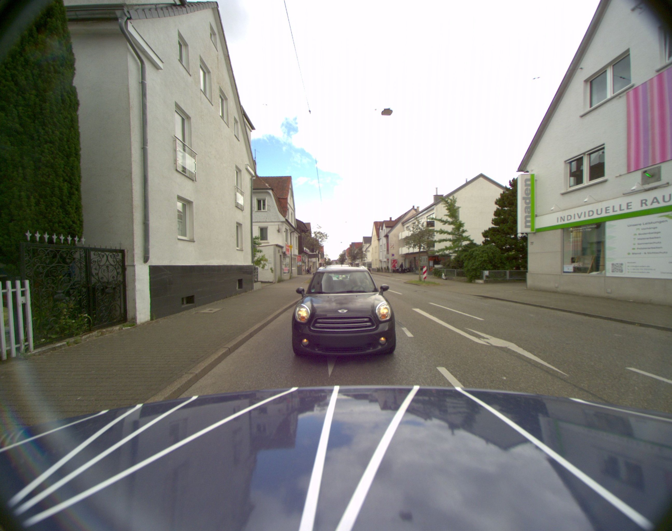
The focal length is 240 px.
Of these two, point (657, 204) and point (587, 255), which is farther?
point (587, 255)

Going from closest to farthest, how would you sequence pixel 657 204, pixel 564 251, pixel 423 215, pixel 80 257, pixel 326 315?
pixel 326 315 → pixel 80 257 → pixel 657 204 → pixel 564 251 → pixel 423 215

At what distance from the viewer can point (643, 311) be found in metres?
7.49

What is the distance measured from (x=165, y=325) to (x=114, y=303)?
49.1 inches

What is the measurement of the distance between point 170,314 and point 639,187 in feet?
53.3

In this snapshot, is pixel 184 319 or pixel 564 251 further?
pixel 564 251

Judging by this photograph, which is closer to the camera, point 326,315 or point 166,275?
point 326,315

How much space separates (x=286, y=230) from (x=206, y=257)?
1677cm

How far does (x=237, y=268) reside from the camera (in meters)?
12.0

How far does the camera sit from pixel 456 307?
30.6 ft

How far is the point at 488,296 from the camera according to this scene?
12.1 meters

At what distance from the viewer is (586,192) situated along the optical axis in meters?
10.1

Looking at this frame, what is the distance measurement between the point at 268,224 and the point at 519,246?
21.1 metres

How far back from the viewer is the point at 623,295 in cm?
874

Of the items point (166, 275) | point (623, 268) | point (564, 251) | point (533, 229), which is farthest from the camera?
point (533, 229)

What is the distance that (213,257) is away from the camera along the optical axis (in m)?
9.65

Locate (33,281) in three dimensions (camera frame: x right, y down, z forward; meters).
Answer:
(-5.41, 0.24, 4.20)

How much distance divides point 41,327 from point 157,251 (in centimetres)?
284

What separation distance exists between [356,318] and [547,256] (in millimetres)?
13237

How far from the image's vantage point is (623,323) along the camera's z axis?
20.7 ft

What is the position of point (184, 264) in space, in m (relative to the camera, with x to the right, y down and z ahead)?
(-5.04, -0.14, 7.80)

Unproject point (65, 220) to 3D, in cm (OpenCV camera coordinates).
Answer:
(-523, -91, 454)

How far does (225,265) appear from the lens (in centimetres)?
1072
